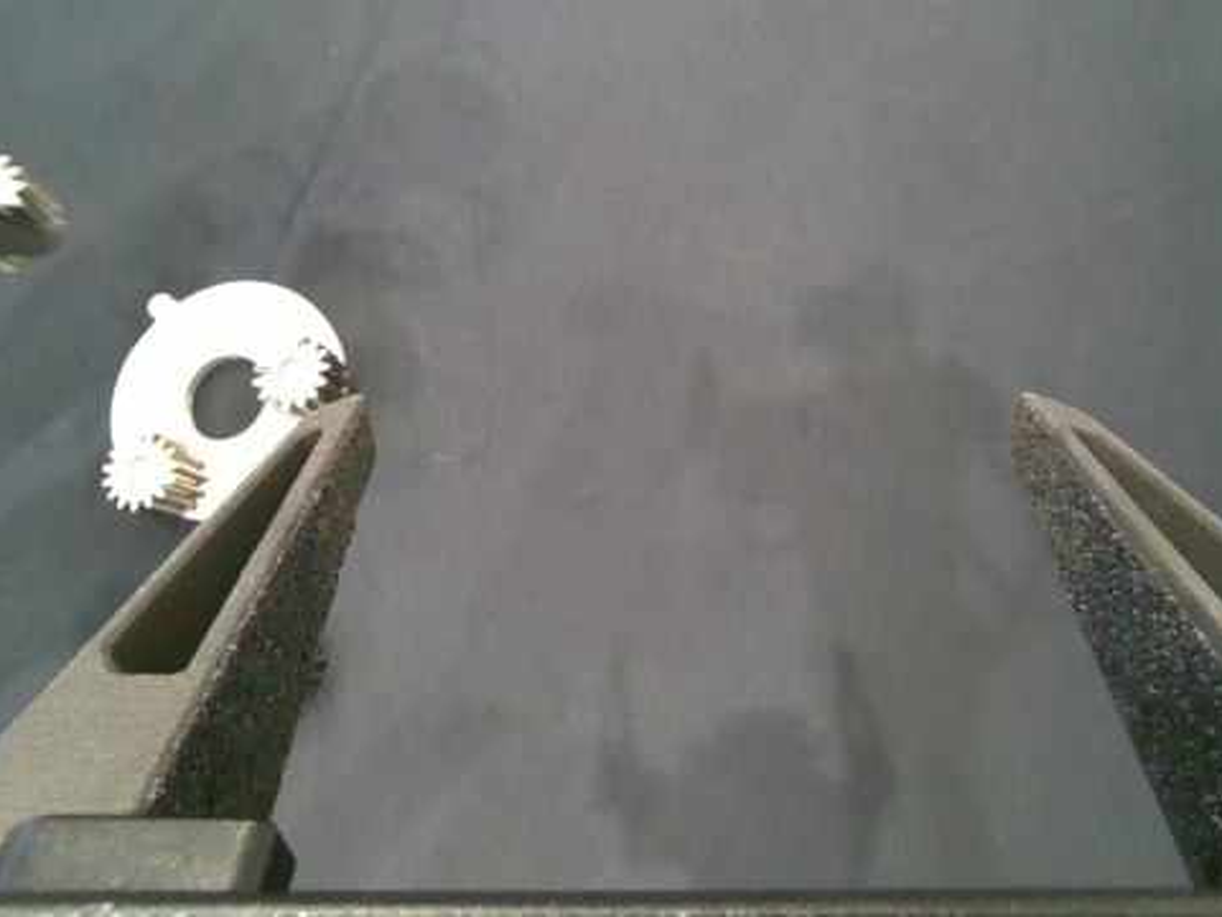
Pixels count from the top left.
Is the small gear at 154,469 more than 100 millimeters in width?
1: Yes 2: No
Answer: 2
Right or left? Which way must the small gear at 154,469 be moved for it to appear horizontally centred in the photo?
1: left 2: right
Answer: 2
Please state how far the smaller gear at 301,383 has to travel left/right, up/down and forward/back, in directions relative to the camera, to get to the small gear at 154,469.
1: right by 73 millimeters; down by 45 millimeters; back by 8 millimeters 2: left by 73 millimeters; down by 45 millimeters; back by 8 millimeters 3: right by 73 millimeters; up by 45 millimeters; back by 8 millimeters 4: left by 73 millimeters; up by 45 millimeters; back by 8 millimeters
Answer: 2
